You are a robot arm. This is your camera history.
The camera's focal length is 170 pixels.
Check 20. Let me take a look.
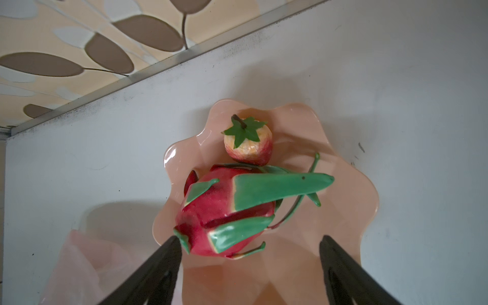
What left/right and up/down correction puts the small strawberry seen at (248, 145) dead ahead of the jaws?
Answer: Translate 0.0 cm right and 1.1 cm up.
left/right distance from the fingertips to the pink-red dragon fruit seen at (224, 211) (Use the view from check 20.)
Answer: Something like 2.2 cm left.
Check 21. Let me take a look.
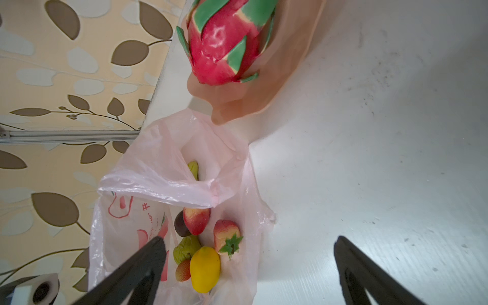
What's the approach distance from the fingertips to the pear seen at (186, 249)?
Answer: That'd be 20.2 cm.
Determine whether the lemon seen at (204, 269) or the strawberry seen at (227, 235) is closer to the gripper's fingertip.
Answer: Should be the strawberry.
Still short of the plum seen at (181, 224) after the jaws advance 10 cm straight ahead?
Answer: Yep.
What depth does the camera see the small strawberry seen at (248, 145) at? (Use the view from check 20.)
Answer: 17.7 cm.
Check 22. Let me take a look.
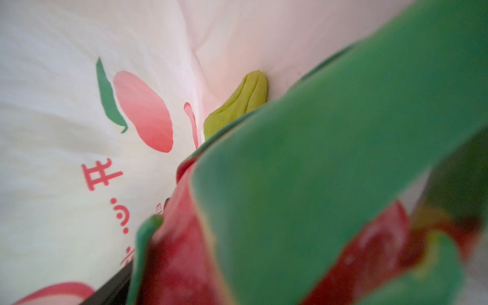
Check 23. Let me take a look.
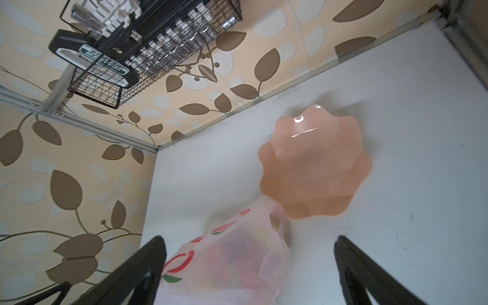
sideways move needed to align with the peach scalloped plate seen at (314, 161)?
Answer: I'd say 16.9 cm right.
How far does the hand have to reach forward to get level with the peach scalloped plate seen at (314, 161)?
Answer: Still 31.1 cm.
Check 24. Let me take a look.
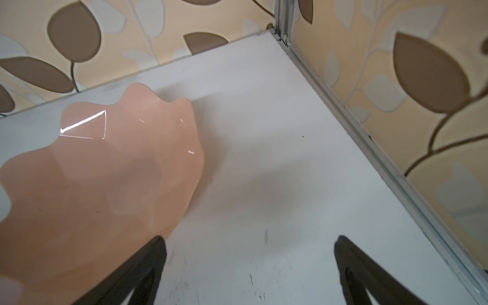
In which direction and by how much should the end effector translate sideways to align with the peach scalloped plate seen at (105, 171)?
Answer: For the peach scalloped plate seen at (105, 171): 21.9 cm left.
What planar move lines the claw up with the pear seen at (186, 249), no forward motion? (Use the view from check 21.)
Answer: You'd go 14.9 cm left and 29.7 cm down.
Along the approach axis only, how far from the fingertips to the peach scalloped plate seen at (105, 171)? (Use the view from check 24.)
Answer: About 15.9 cm.
